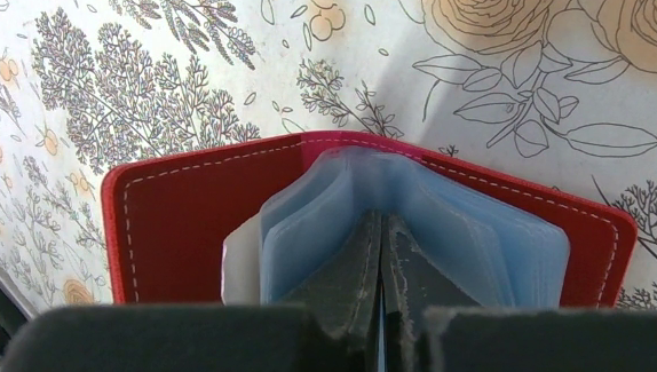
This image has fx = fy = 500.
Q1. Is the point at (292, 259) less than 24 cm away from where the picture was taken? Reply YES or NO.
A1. YES

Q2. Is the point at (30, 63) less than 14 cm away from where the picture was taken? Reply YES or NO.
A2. NO

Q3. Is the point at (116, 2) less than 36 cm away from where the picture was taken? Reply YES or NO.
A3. YES

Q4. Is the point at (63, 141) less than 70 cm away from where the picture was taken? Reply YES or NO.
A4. YES

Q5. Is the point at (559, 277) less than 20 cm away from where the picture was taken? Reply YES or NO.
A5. YES

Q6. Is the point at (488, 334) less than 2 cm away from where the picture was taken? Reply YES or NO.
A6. NO

